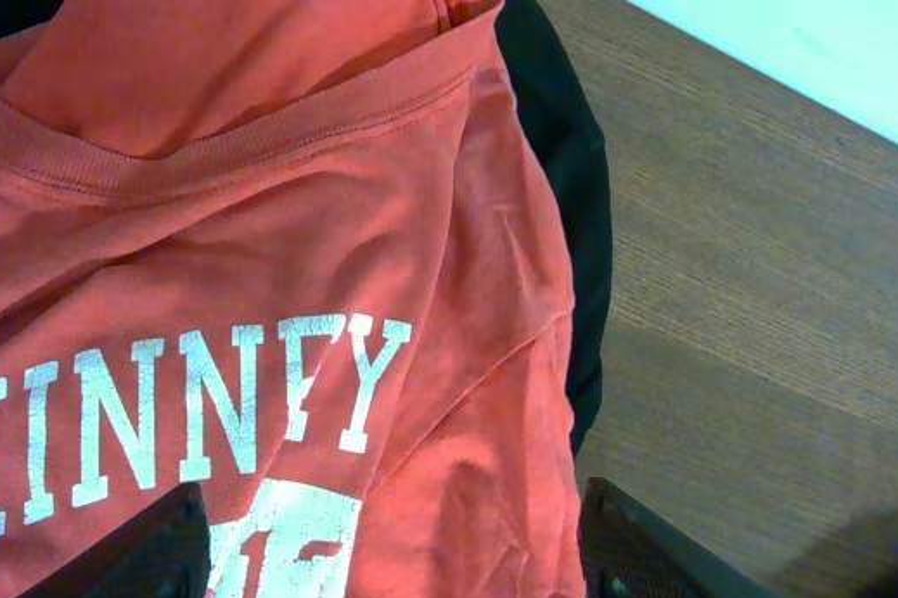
<question>To aim at the red T-shirt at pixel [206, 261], where should the TCP go, across and up or down in mm?</question>
<answer>left: 56 and up: 12</answer>
<question>Is the gripper going to be short of the red T-shirt even after moving 210 millimeters in the direction it points? (Y/N)</question>
<answer>N</answer>
